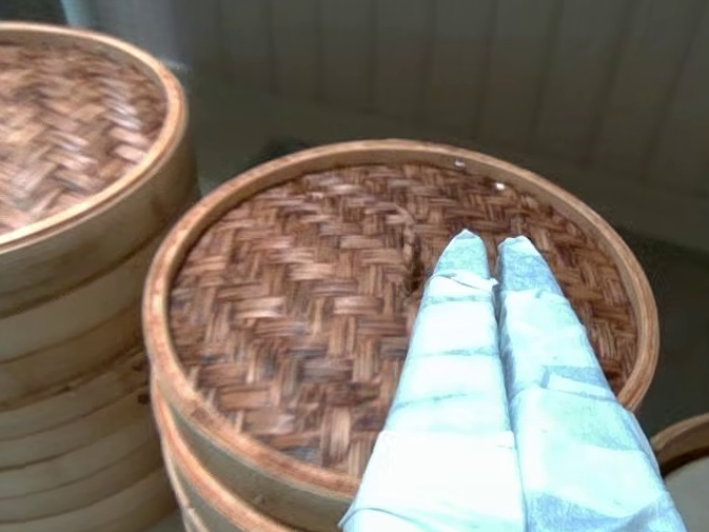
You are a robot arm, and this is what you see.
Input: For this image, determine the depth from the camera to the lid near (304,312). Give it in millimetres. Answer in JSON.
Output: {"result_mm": 353}
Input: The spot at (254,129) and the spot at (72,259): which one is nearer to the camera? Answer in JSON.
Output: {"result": "spot at (72,259)"}
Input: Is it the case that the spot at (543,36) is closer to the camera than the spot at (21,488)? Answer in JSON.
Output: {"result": false}
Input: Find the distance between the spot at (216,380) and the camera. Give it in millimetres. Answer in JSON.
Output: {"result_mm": 326}
